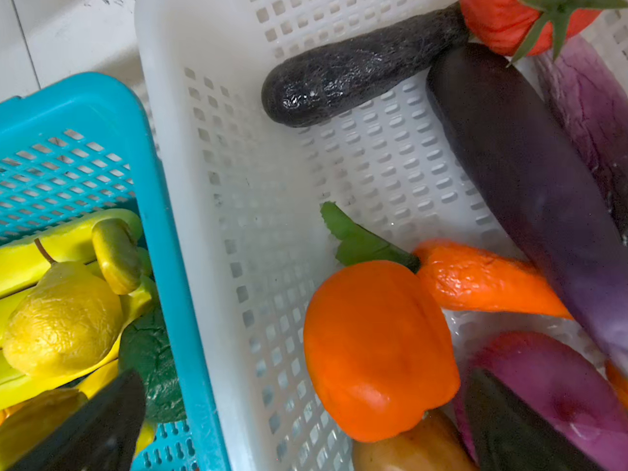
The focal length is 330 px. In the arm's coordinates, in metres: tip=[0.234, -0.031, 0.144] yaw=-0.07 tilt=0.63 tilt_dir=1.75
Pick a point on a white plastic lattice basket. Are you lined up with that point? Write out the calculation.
White plastic lattice basket: pixel (283, 172)
Going straight down, the gripper lands at: (321, 344)
Gap right in the picture ≈ -0.031 m
Gap up in the picture ≈ 0.084 m
Picture right, in the arm's axes = (cos(yaw), sin(yaw)) = (cos(-0.07), sin(-0.07)) = (0.998, -0.070)
Picture up, in the arm's axes = (-sin(yaw), cos(yaw)) = (0.070, 0.998)
Move = gap right · picture right + gap up · picture up = -0.031 · (0.998, -0.070) + 0.084 · (0.070, 0.998) = (-0.025, 0.086) m
Goal = tip + move = (0.234, -0.031) + (-0.025, 0.086) = (0.209, 0.055) m
Distance to move = √((-0.025)² + 0.086²) = 0.090 m
Lined up (within 0.02 m)? 0.090 ≥ 0.02, so no
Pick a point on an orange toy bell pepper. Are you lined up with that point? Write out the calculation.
Orange toy bell pepper: pixel (373, 346)
Going straight down, the gripper lands at: (321, 344)
Gap right in the picture ≈ 0.021 m
Gap up in the picture ≈ 0.000 m
Picture right, in the arm's axes = (cos(yaw), sin(yaw)) = (cos(-0.07), sin(-0.07)) = (0.998, -0.070)
Picture up, in the arm's axes = (-sin(yaw), cos(yaw)) = (0.070, 0.998)
Move = gap right · picture right + gap up · picture up = 0.021 · (0.998, -0.070) + 0.000 · (0.070, 0.998) = (0.021, -0.001) m
Goal = tip + move = (0.234, -0.031) + (0.021, -0.001) = (0.255, -0.032) m
Distance to move = √(0.021² + (-0.001)²) = 0.021 m
Lined up (within 0.02 m)? 0.021 ≥ 0.02, so no
